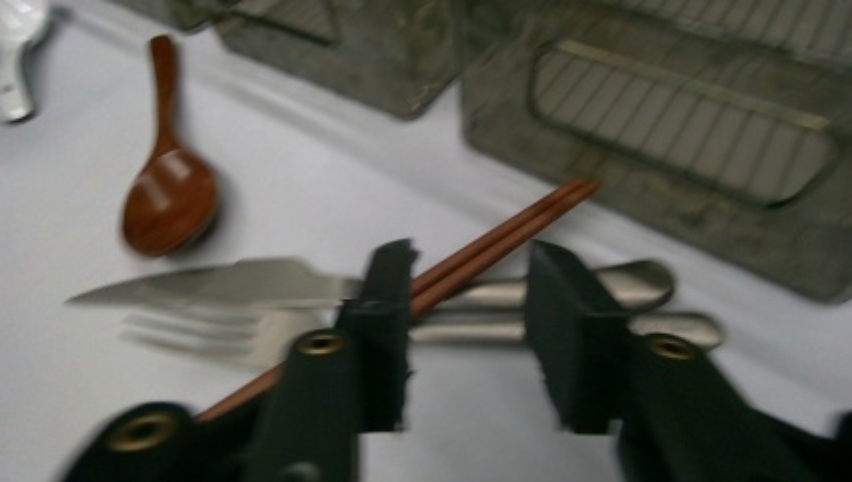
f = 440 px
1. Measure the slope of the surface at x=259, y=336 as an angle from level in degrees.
5 degrees
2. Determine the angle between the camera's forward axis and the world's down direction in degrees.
33 degrees
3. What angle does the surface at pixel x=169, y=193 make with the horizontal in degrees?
9 degrees
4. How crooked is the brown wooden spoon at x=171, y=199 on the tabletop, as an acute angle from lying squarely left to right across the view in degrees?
73 degrees
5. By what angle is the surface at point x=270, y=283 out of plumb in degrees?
89 degrees
